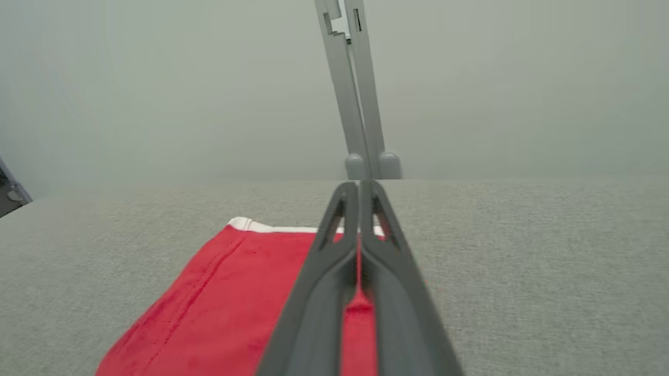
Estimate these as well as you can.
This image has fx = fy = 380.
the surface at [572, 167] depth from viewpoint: 24.6 inches
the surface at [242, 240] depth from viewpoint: 10.3 inches
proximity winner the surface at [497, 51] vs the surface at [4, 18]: the surface at [497, 51]
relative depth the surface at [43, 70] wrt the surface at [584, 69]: 11.2 inches
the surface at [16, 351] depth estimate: 11.2 inches
